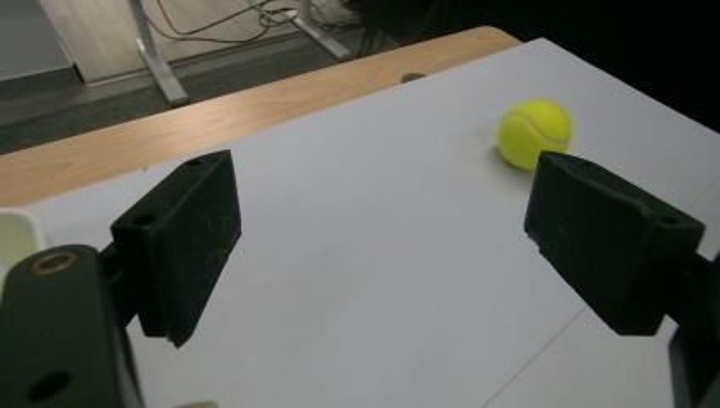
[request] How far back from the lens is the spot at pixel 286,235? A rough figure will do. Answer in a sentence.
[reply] The depth is 0.3 m.
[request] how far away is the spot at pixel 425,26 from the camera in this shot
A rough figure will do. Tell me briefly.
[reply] 1.5 m from the camera.
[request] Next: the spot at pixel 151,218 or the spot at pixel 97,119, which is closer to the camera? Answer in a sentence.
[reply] The nearer one is the spot at pixel 151,218.
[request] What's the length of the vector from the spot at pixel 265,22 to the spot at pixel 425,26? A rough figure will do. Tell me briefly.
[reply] roughly 0.9 m
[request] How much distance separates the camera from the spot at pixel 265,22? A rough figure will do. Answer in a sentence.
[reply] The camera is 2.0 m from the spot at pixel 265,22.
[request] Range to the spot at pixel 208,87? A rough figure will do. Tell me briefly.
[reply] Around 1.5 m.
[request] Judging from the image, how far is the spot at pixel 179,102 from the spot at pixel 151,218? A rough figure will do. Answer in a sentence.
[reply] They're about 1.5 m apart.
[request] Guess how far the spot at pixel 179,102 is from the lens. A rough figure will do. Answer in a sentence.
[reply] The depth is 1.4 m.
